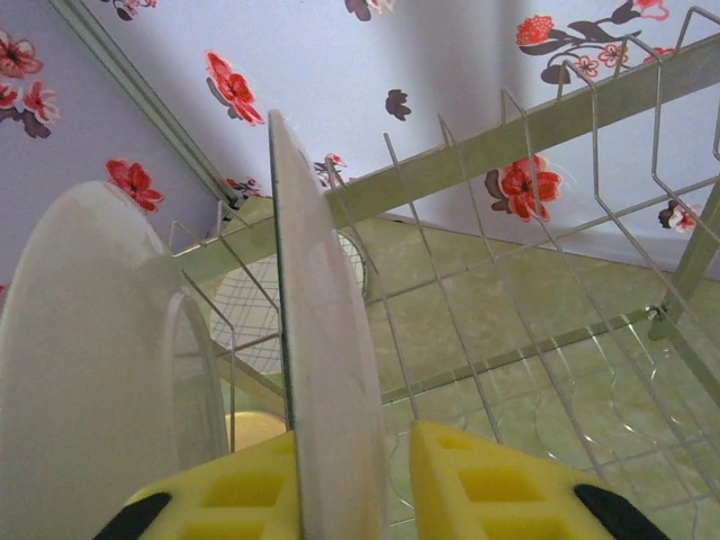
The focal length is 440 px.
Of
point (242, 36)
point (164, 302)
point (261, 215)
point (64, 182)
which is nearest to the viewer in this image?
point (164, 302)

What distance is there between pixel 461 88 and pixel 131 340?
0.420 meters

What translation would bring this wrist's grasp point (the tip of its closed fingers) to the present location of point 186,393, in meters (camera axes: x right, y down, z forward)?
(-0.061, 0.005, 0.053)

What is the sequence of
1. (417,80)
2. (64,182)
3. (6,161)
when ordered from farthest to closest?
1. (64,182)
2. (6,161)
3. (417,80)

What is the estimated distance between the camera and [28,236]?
0.647 meters

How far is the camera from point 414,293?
61.0cm

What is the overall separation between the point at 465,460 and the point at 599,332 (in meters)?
0.451

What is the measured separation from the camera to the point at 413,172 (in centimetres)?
22.9

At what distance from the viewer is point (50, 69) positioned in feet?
2.039

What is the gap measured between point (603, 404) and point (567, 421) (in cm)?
3.9

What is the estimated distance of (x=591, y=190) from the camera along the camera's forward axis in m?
0.470

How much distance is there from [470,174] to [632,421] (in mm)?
342

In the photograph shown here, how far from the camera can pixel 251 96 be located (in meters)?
0.615

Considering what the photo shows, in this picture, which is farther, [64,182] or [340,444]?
[64,182]

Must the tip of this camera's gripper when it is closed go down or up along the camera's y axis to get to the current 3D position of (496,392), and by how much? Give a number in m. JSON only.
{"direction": "down", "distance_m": 0.097}

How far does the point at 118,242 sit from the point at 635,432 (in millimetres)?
477

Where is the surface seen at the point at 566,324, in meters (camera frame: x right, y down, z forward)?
(0.240, 0.063, 0.515)

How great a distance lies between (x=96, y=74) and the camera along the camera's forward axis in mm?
670

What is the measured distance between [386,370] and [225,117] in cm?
46.2

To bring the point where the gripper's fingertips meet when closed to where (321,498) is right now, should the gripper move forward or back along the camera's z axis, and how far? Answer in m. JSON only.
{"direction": "back", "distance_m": 0.036}

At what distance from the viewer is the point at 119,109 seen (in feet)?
2.326

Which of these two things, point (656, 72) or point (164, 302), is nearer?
point (164, 302)

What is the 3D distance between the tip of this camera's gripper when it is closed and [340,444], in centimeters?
2.9

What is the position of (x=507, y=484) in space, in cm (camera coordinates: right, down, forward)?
(2.4, 3.5, 7.1)

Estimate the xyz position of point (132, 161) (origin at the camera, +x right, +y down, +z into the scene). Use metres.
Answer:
(-0.396, -0.188, 0.746)

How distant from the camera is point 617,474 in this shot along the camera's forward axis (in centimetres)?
41.5

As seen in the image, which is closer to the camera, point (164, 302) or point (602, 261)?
point (164, 302)
